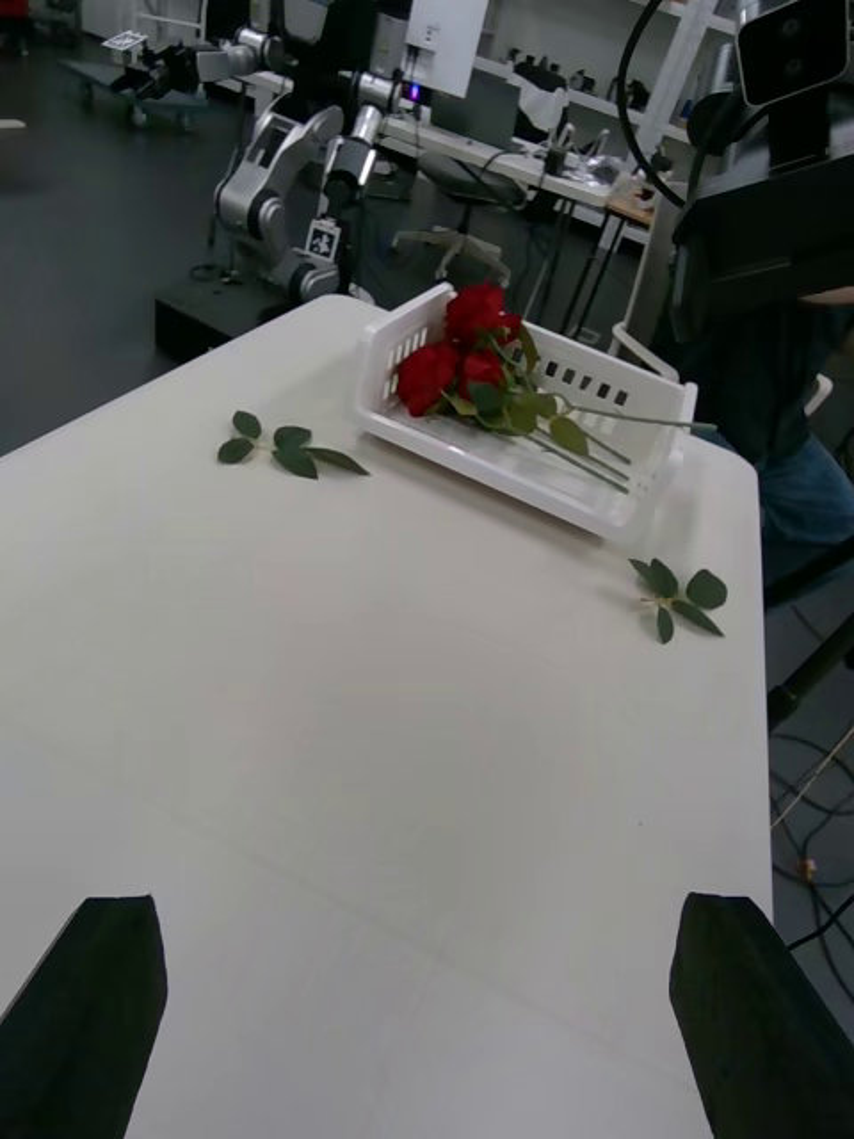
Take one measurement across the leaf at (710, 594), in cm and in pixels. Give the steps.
True size ~ 4.0 cm
Edge pixels: (692, 580), (724, 604)
Size in the image = sqrt((724 - 692)**2 + (604 - 580)**2) = 40 px
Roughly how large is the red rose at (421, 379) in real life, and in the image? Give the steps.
True size ~ 8.5 cm
Edge pixels: (402, 399), (453, 349)
Size in the image = sqrt((453 - 402)**2 + (399 - 349)**2) = 71 px
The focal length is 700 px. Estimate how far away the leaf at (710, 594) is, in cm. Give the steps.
Distance from the camera = focal length * true size / size in the image = 700 * 4.0 / 40 = 70.0 cm
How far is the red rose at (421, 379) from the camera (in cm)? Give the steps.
Distance from the camera = focal length * true size / size in the image = 700 * 8.5 / 71 = 83.8 cm
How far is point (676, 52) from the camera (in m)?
4.377
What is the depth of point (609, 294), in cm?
418.5
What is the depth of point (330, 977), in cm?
38.0
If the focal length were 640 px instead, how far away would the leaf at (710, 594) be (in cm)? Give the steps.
Distance from the camera = focal length * true size / size in the image = 640 * 4.0 / 40 = 64.0 cm
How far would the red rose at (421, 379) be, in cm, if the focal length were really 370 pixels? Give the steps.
Distance from the camera = focal length * true size / size in the image = 370 * 8.5 / 71 = 44.3 cm
